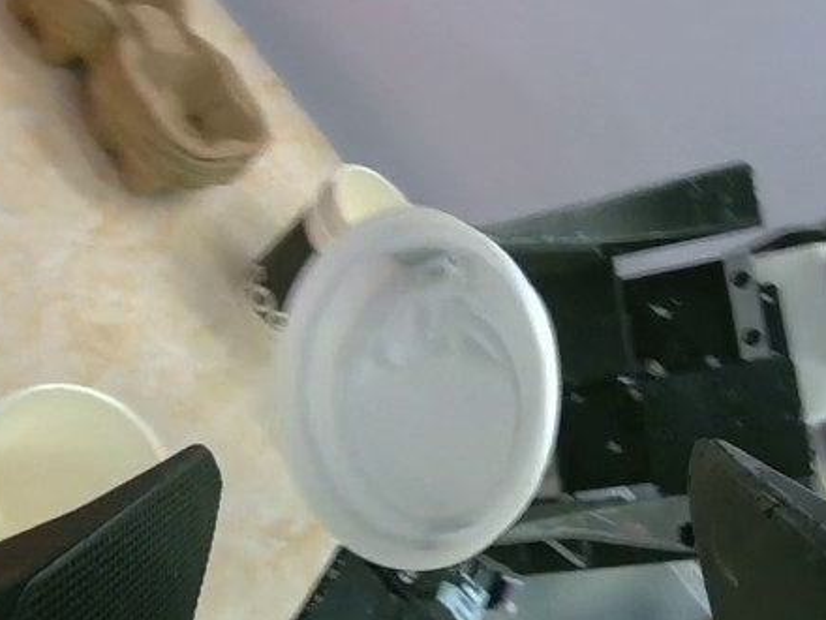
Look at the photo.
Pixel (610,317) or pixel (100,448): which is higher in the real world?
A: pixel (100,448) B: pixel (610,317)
B
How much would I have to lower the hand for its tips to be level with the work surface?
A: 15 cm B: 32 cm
B
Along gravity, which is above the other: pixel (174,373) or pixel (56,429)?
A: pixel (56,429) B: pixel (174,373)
A
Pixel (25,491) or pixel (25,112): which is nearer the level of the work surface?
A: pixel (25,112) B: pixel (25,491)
A
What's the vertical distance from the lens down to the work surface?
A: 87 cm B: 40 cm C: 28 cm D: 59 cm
B
